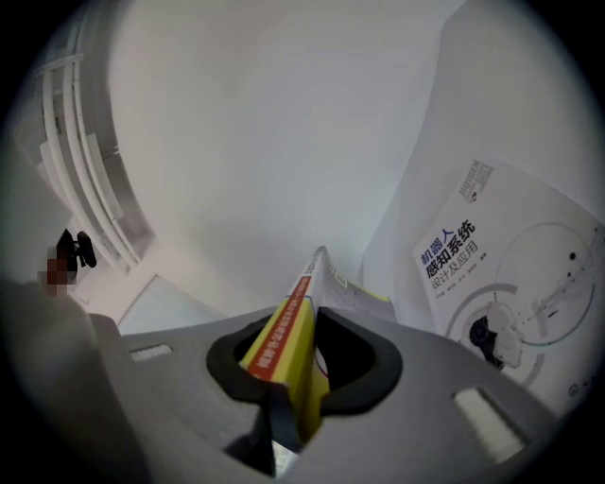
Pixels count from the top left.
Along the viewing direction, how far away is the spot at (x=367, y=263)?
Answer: 50.6 cm.
